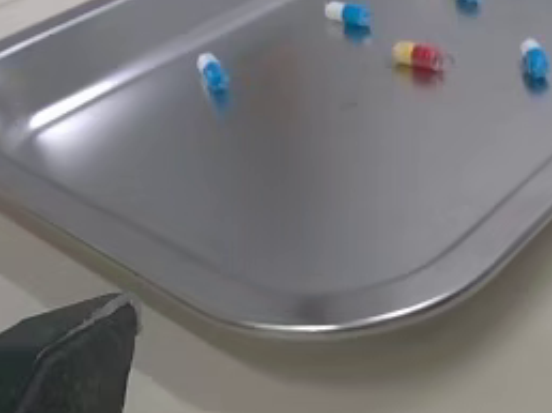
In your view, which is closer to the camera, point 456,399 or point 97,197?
point 456,399

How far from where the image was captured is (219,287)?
17.9 cm

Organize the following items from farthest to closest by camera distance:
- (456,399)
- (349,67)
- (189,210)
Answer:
1. (349,67)
2. (189,210)
3. (456,399)

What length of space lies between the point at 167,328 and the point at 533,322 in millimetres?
86

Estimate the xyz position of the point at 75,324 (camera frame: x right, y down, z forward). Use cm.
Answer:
(-2.0, 1.2, 8.9)

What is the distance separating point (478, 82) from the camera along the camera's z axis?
0.289m

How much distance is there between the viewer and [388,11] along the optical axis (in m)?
0.346

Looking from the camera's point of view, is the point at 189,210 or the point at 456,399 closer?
the point at 456,399

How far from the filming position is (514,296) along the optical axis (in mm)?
198

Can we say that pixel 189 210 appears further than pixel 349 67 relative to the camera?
No

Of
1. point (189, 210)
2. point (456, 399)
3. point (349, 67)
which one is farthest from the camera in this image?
point (349, 67)

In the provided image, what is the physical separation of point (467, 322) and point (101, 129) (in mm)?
151

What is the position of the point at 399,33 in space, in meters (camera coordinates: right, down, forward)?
(0.049, -0.067, 0.328)

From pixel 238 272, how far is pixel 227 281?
0.119ft

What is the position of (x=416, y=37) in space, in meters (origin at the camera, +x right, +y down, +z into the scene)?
(0.055, -0.065, 0.324)

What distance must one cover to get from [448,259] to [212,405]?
0.060m

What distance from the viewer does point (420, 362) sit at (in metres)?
0.184

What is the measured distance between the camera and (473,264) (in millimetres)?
179

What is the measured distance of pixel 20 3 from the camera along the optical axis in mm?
404

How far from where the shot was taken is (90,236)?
202 mm

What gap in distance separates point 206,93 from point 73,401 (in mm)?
232

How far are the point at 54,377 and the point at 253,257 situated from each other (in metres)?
0.146

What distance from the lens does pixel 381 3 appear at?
355 mm
